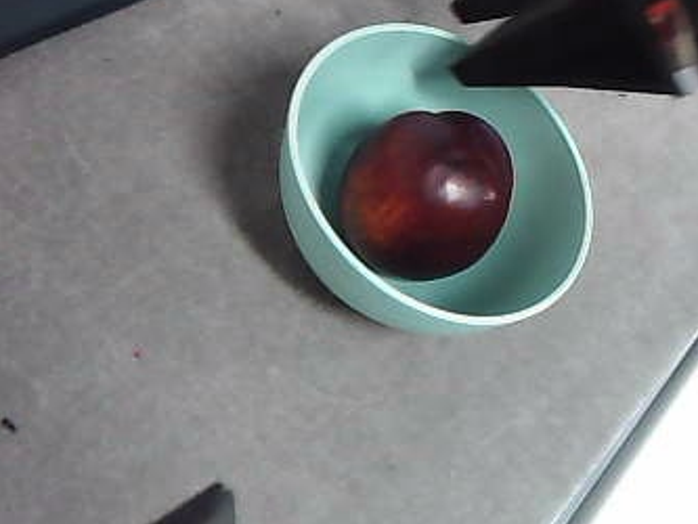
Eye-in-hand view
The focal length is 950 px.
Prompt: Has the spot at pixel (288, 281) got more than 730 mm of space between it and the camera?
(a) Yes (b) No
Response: b

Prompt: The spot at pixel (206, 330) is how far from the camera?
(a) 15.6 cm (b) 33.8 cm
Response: b

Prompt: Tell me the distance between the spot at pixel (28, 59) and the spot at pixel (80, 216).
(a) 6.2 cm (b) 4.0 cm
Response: a

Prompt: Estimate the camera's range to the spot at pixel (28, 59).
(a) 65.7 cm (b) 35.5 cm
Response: b

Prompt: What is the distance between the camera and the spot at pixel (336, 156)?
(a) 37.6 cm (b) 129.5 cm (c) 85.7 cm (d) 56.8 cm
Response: a

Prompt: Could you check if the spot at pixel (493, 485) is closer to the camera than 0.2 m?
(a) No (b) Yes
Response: a

